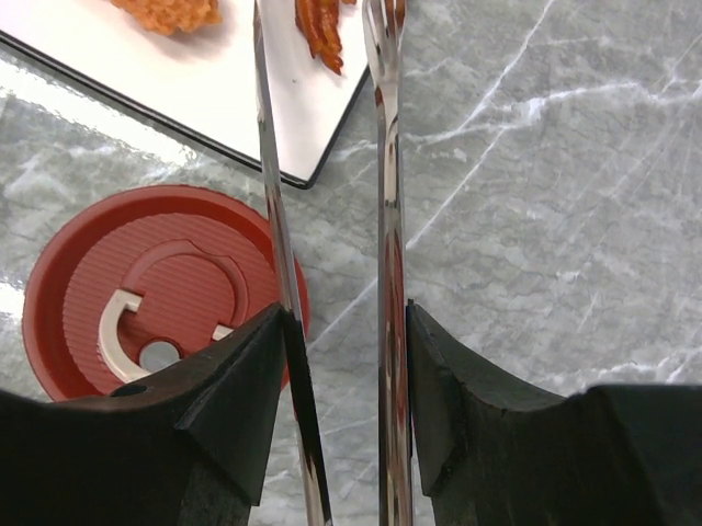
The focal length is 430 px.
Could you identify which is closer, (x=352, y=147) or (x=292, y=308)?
(x=292, y=308)

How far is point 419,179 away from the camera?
231 mm

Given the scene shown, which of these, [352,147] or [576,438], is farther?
[352,147]

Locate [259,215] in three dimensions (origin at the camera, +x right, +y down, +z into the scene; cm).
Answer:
(-4.4, -2.0, 19.1)

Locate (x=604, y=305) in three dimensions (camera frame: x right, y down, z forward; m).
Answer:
(0.159, 0.029, 0.278)

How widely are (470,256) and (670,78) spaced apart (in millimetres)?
184

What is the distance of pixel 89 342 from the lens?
18.1 centimetres

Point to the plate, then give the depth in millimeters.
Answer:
[249, 77], 188 millimeters

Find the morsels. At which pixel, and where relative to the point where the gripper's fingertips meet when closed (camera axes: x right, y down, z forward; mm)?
(318, 23), offset (-12, -121, 35)

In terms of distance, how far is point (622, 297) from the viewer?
28.1 cm

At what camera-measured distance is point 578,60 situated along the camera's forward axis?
0.833ft

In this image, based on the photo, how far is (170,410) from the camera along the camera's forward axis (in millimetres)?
61

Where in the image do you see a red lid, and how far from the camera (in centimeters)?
(165, 286), 18.5 centimeters

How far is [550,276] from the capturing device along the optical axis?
26.2cm

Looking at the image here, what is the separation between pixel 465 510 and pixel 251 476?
53 mm

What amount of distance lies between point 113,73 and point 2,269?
94mm

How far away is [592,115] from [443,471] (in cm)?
25.7

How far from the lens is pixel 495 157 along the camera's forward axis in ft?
0.799

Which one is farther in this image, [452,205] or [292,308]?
[452,205]

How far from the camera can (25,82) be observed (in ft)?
0.577
